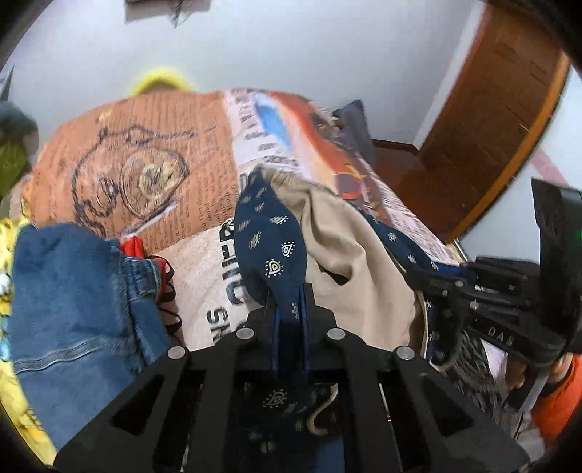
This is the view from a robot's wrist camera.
the point at <117, 218> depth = 27.1cm
lens-to-navy garment located at <271, 239> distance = 14.1cm
the point at <236, 173> depth from viewpoint = 31.6cm
